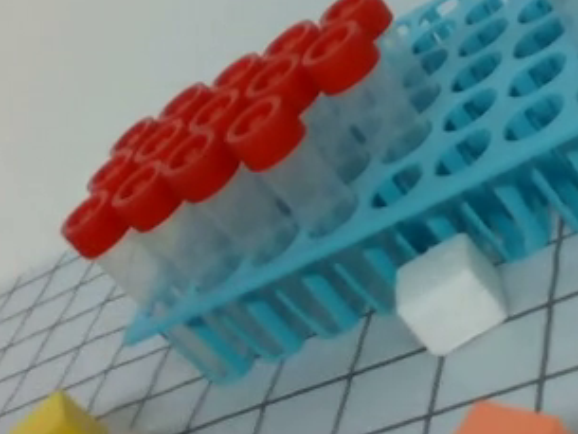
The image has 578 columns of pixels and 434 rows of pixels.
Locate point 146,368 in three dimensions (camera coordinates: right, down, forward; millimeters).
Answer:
(-73, 78, 592)

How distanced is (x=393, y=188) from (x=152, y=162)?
0.103 metres

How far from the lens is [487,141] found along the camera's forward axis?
1.457ft

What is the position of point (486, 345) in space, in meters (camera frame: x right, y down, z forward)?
(0.073, 0.048, 0.421)

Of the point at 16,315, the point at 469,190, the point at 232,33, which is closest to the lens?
the point at 469,190

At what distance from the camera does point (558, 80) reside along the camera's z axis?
16.85 inches

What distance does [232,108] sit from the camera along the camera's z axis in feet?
1.549

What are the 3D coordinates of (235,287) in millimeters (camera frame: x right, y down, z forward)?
(-22, 29, 479)

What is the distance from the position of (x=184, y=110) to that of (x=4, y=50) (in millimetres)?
259

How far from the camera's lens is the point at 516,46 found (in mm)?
477

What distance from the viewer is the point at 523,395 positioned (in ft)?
1.272

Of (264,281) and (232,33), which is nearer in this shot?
(264,281)

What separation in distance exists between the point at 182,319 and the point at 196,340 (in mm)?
19

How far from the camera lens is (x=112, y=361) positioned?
625 mm

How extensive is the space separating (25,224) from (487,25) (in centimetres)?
41.7

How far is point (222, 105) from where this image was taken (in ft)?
1.610

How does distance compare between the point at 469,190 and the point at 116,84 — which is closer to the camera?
the point at 469,190

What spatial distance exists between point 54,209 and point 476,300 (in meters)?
0.448

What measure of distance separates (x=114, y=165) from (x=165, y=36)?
7.40 inches

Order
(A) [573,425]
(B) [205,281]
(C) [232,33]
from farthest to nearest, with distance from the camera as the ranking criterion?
(C) [232,33]
(B) [205,281]
(A) [573,425]

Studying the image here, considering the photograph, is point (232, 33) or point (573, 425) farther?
point (232, 33)

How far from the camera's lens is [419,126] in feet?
1.526

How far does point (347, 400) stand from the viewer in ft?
1.484
